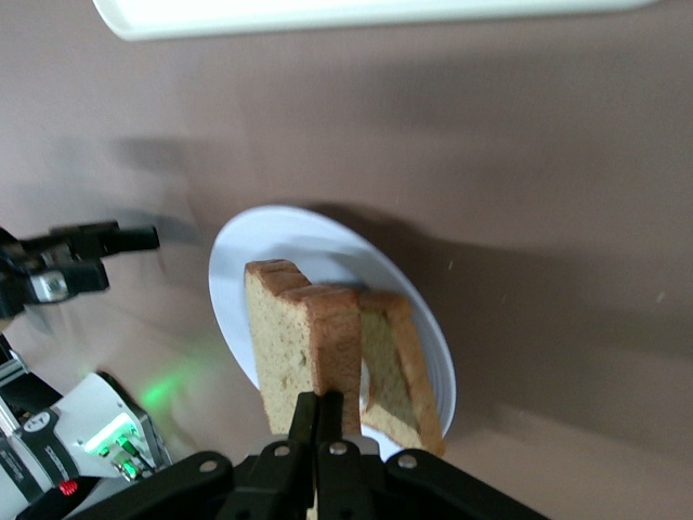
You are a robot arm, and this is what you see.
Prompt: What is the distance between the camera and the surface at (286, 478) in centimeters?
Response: 10.3 centimetres.

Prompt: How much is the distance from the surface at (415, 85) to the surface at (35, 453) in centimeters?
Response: 78.5 centimetres.

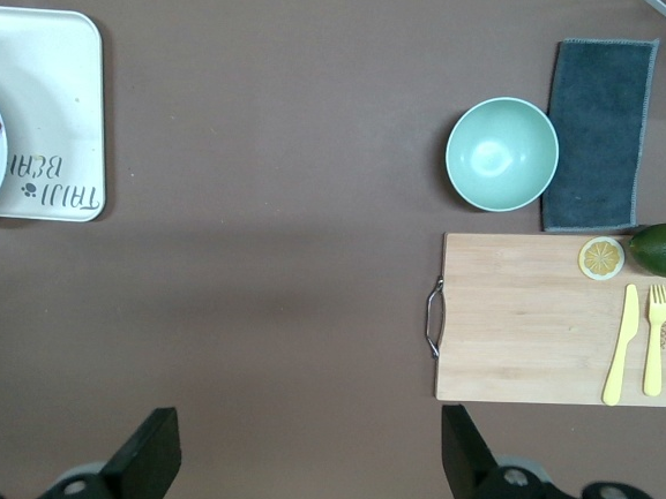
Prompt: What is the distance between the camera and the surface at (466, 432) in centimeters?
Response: 12.6 centimetres.

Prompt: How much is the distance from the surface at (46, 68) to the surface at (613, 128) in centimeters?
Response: 73.2 centimetres.

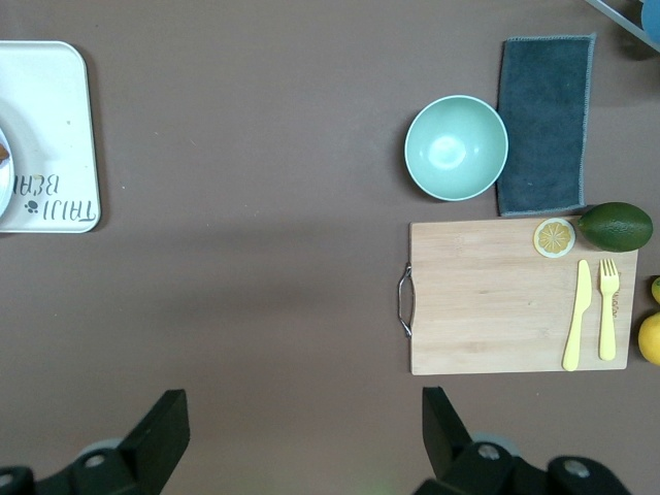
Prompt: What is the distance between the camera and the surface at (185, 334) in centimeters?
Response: 62.1 centimetres.

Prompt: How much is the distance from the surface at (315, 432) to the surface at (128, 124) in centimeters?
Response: 55.0 centimetres.

